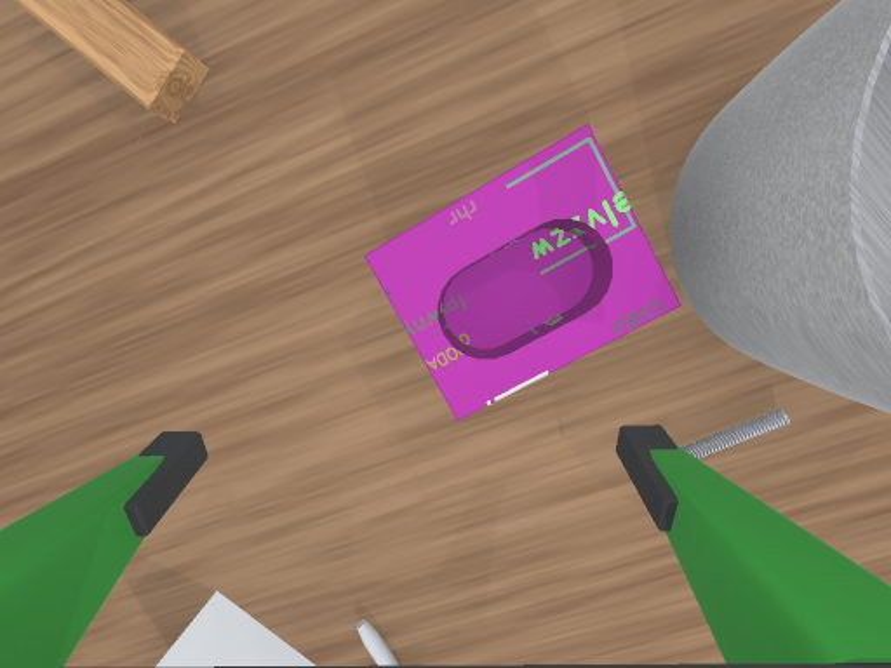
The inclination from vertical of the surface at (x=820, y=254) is 0°.
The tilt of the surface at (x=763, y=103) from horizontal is 88°.
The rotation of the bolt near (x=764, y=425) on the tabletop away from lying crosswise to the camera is 25°.
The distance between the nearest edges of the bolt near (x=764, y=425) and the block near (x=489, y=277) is 6 cm.
